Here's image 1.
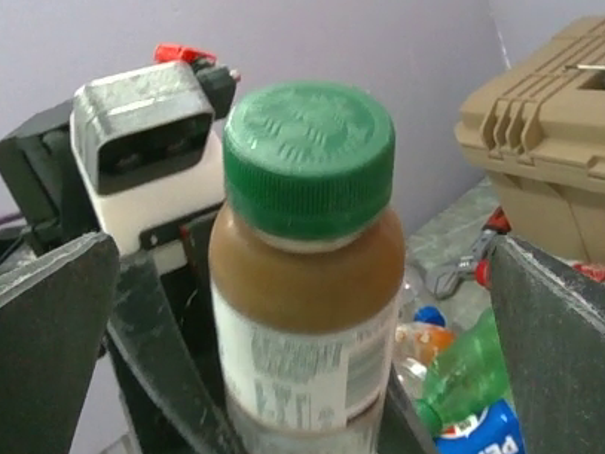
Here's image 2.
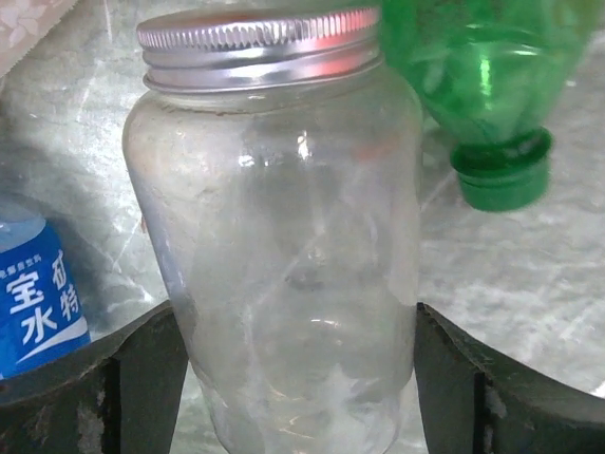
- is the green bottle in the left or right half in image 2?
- Right
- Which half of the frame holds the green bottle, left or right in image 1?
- Right
